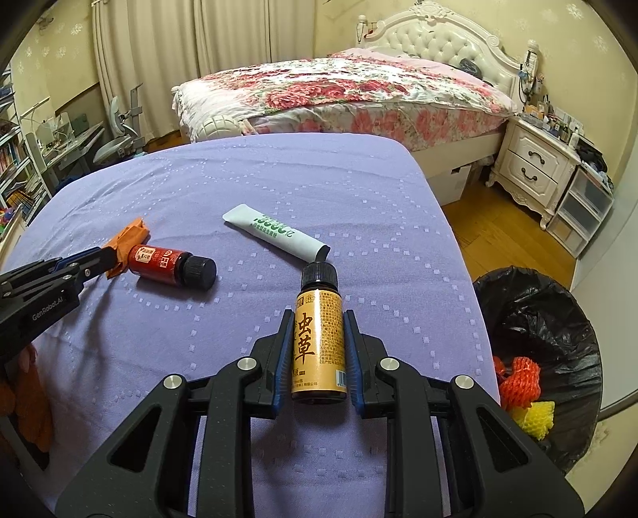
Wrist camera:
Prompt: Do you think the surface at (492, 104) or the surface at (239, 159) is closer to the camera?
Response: The surface at (239, 159).

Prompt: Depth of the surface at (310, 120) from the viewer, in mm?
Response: Around 500 mm.

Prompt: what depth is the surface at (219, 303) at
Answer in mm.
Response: Around 139 mm.

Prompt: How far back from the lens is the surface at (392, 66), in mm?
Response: Around 1285 mm.

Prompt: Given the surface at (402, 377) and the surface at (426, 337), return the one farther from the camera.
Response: The surface at (426, 337).

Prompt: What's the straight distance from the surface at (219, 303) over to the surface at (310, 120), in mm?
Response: Around 497 mm.

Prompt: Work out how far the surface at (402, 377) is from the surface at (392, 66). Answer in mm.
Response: Around 1899 mm.

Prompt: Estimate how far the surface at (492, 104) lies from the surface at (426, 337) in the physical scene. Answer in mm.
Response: Around 1361 mm.

